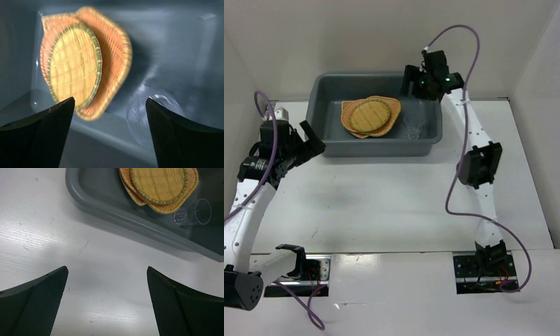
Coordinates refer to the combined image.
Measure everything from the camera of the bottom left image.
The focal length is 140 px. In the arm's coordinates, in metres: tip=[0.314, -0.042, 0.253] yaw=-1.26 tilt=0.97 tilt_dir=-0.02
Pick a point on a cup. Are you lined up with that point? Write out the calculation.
Cup: at (193, 215)
Where the gripper would land if it went straight down: (71, 260)
Gap right in the image: about 0.362 m
Gap up in the image: about 0.142 m
Image right, in the arm's axes = (cos(yaw), sin(yaw)) = (cos(-1.26), sin(-1.26)) = (0.306, -0.952)
Image up, in the arm's axes = (-sin(yaw), cos(yaw)) = (0.952, 0.306)
Move = gap right * image right + gap up * image up = 0.362 * (0.306, -0.952) + 0.142 * (0.952, 0.306) = (0.246, -0.301) m
Goal = tip + move = (0.314, -0.042) + (0.246, -0.301) = (0.560, -0.343) m
Length of the move = sqrt(0.246^2 + (-0.301)^2) = 0.389 m
Lined up (within 0.02 m)? 0.389 >= 0.02, so no
